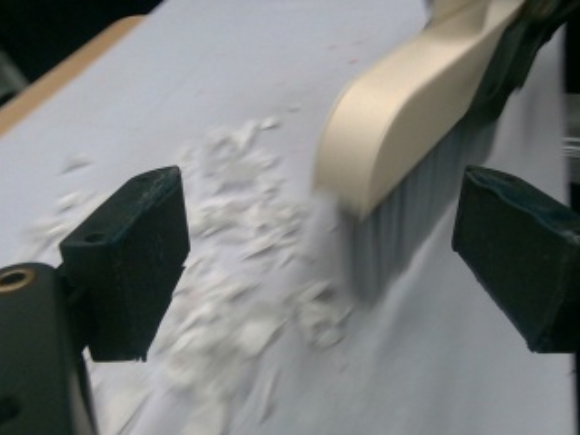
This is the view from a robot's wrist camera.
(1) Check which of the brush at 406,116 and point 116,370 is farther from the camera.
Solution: point 116,370
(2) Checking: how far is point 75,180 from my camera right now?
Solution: 33.3cm
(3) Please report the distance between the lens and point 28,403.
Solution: 4.9cm
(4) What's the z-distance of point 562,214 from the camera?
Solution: 7.8cm
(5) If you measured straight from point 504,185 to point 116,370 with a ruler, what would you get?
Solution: 20.7cm
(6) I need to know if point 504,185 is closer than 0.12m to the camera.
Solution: yes
